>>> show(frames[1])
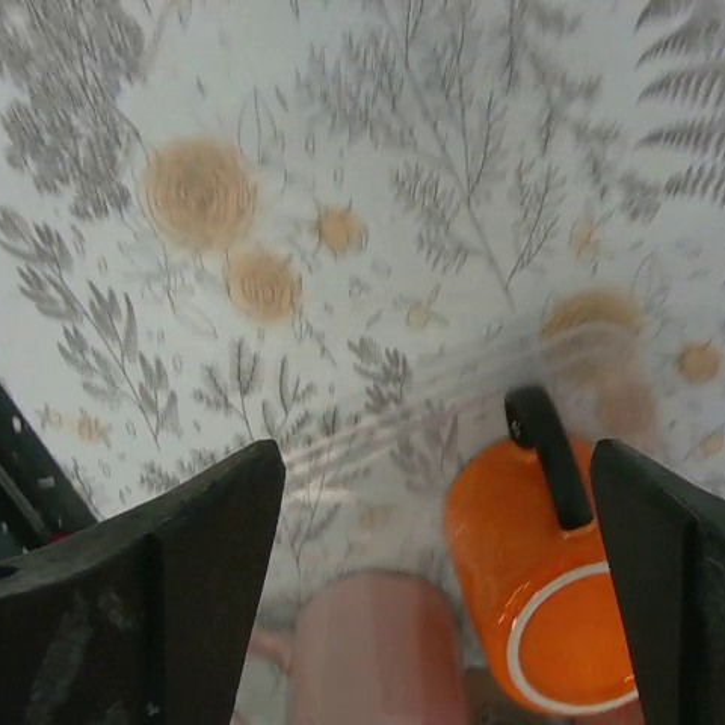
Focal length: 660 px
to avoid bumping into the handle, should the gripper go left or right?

Left.

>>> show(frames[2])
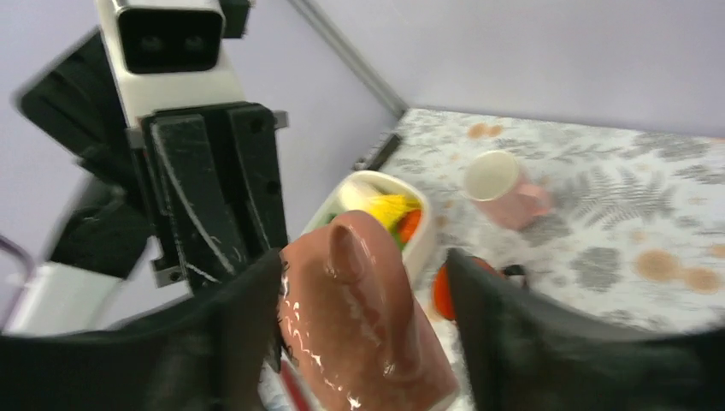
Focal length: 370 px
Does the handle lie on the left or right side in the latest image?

Right.

